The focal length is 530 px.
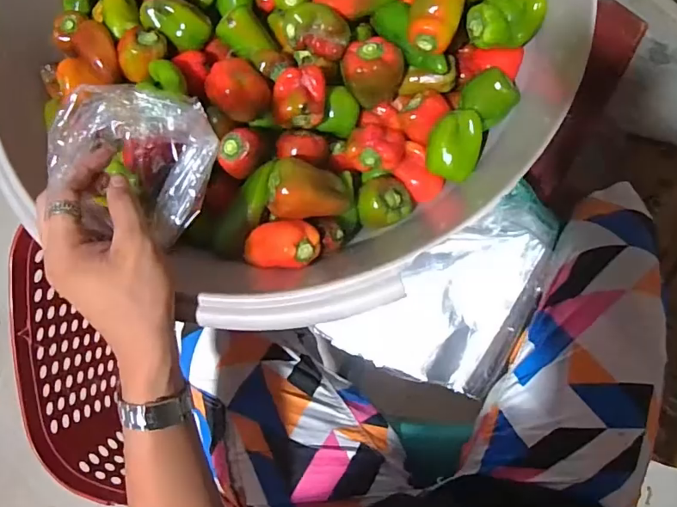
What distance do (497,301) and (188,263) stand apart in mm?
306

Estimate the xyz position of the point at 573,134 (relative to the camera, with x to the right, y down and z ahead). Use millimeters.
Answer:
(253, -127, 524)

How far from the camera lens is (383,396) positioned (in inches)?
28.67

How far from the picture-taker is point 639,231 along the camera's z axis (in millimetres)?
470

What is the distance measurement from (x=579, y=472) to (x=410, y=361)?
21.1 centimetres

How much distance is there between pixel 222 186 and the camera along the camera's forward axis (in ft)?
1.563

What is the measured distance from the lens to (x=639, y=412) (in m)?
0.422

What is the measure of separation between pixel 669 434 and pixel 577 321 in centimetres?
49.1

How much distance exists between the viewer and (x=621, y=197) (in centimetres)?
49.2

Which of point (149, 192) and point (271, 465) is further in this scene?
point (271, 465)

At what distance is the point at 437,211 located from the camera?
0.453 meters

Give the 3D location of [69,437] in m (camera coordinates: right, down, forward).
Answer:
(-0.424, 0.291, 0.720)

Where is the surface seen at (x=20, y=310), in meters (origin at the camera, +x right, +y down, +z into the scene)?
(-0.455, 0.087, 0.660)

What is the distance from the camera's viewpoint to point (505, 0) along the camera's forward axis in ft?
1.384

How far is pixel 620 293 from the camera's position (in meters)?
0.434

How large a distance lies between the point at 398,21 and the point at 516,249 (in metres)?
0.246

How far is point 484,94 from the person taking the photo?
429 millimetres

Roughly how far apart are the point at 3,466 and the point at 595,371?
135.2 centimetres

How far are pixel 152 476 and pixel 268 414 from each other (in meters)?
0.179
